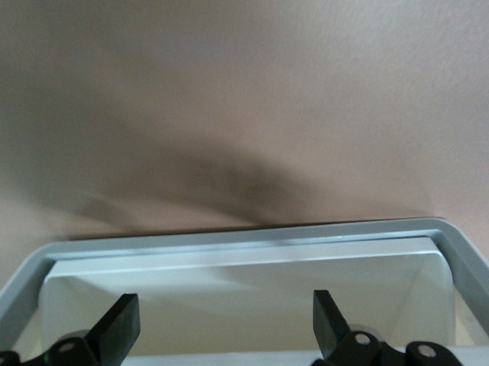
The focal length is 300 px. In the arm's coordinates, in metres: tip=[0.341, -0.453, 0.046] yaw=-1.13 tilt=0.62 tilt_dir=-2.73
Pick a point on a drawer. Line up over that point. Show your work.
Drawer: at (253, 278)
Going straight down, the gripper lands at: (230, 261)
Error right in the picture: about 0.014 m
Error up in the picture: about -0.018 m
Picture right, in the arm's axes = (cos(yaw), sin(yaw)) = (cos(-1.13), sin(-1.13)) = (0.427, -0.904)
Picture up, in the arm's axes = (-sin(yaw), cos(yaw)) = (0.904, 0.427)
Move = error right * picture right + error up * picture up = 0.014 * (0.427, -0.904) + (-0.018) * (0.904, 0.427) = (-0.010, -0.020) m
New position = tip + move = (0.341, -0.453) + (-0.010, -0.020) = (0.331, -0.473) m
Distance to move = sqrt((-0.010)^2 + (-0.020)^2) = 0.022 m
Lined up to begin with (within 0.02 m)? 0.022 >= 0.02, so no
